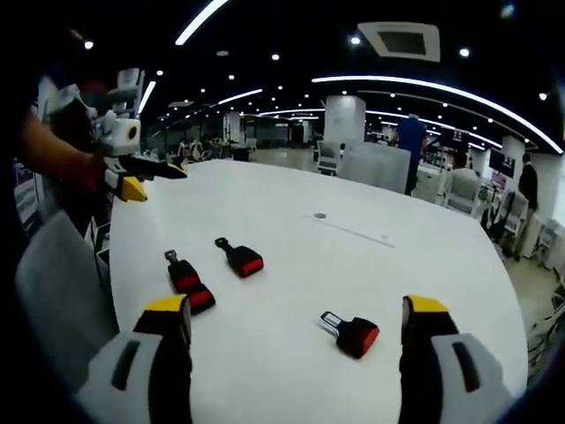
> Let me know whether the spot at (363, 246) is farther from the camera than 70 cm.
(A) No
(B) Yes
(A)
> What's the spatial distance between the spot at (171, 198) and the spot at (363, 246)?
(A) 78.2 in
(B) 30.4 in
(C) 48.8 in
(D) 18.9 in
(B)
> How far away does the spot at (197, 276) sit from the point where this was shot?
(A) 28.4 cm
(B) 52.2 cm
(A)
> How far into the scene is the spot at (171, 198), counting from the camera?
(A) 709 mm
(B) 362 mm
(A)
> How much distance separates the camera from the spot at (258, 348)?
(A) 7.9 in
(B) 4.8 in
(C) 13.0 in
(A)
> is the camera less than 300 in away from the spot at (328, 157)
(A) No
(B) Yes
(B)
